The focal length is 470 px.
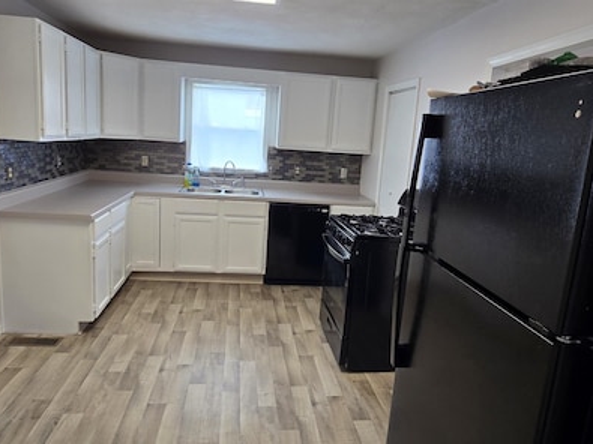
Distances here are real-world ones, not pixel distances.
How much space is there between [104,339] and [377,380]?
6.00 ft

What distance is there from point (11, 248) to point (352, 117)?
3.18m

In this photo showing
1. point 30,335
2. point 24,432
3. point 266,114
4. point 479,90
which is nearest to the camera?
point 479,90

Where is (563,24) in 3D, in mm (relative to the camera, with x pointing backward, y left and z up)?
(-2007, -1131, 835)

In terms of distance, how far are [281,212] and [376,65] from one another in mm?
1850

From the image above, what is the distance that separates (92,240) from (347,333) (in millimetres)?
1793

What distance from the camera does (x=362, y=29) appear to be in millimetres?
3481

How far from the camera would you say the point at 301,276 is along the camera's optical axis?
4559mm

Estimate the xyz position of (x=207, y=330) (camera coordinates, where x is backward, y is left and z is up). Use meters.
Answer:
(-3.44, 0.65, -0.79)

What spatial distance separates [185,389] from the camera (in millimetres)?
2638

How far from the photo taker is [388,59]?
445 centimetres

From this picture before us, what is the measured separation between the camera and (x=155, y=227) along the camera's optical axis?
4.31m

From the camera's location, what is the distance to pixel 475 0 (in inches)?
104

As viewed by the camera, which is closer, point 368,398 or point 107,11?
point 368,398

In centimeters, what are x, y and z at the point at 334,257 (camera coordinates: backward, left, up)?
(-317, -25, -24)

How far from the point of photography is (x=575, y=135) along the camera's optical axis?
31.5 inches

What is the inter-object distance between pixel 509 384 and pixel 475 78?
226cm

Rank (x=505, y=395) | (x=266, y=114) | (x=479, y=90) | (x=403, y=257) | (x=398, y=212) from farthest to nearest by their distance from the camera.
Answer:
(x=266, y=114) → (x=398, y=212) → (x=403, y=257) → (x=479, y=90) → (x=505, y=395)

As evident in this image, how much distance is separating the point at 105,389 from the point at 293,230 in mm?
2280

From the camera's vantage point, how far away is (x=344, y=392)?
2719 mm

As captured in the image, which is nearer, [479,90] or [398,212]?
[479,90]

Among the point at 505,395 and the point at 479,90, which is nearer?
the point at 505,395

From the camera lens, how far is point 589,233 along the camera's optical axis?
78cm
